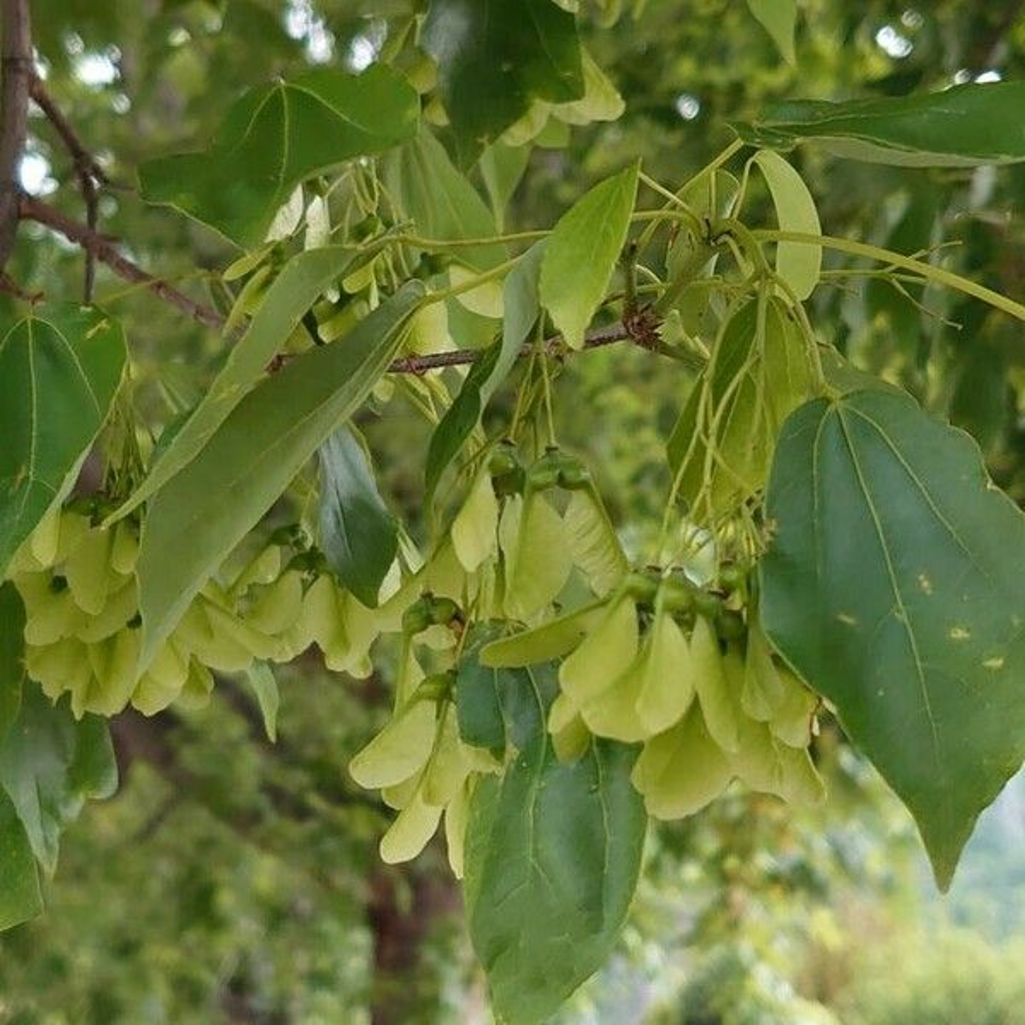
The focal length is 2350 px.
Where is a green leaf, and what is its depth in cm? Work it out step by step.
Location: (257, 463)
Edge pixels: (140, 661), (410, 282)
Apparent span = √((410 - 140)² + (661 - 282)²) = 465 px
True span ≈ 6.8 cm
Depth = focal length · true span / apparent span = 2350 · 6.8 / 465 = 34.4 cm
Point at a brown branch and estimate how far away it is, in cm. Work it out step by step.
Location: (216, 320)
Edge pixels: (21, 212), (656, 345)
Apparent span = √((656 - 21)² + (345 - 212)²) = 649 px
True span ≈ 11.8 cm
Depth = focal length · true span / apparent span = 2350 · 11.8 / 649 = 42.7 cm
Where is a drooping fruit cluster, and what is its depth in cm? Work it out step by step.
Location: (110, 619)
Edge pixels: (24, 605), (308, 643)
Apparent span = √((308 - 24)² + (643 - 605)²) = 287 px
True span ≈ 4.7 cm
Depth = focal length · true span / apparent span = 2350 · 4.7 / 287 = 38.5 cm
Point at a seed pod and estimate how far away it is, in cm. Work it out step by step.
Location: (665, 672)
Edge pixels: (661, 732), (670, 581)
Apparent span = √((670 - 661)² + (732 - 581)²) = 151 px
True span ≈ 2.0 cm
Depth = focal length · true span / apparent span = 2350 · 2.0 / 151 = 31.1 cm
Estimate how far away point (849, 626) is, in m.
0.309
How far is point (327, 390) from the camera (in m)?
0.346
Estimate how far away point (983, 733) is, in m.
0.305
